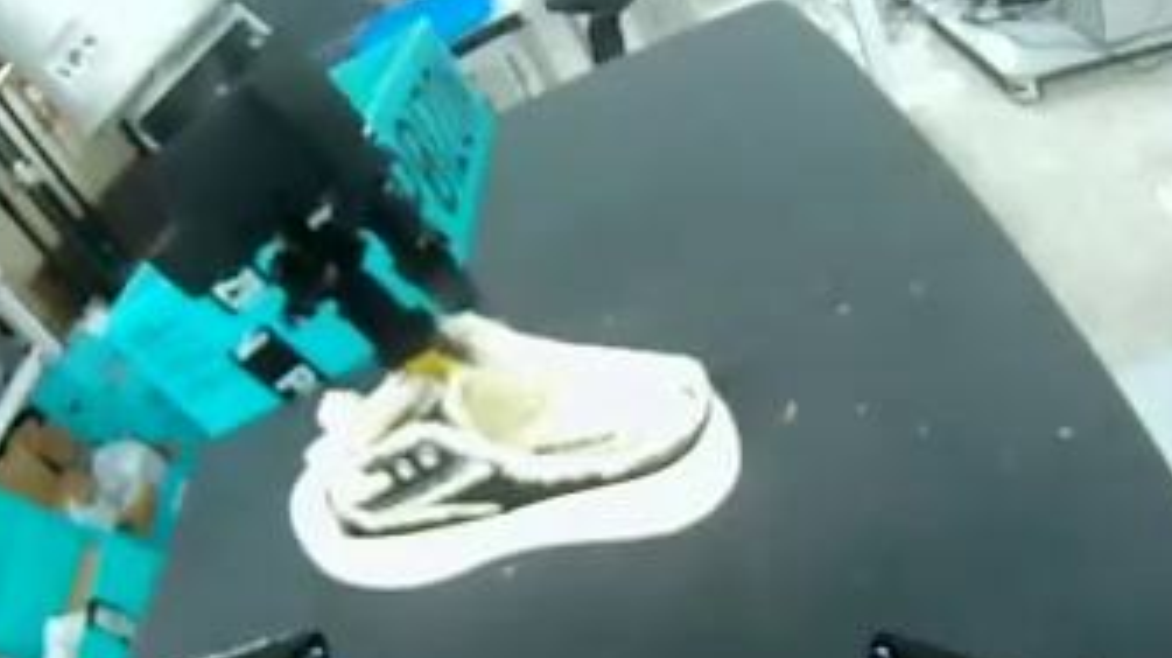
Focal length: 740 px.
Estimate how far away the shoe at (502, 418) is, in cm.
37.6
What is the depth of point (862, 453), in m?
0.324
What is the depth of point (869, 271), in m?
0.398
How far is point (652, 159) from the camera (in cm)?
60.2
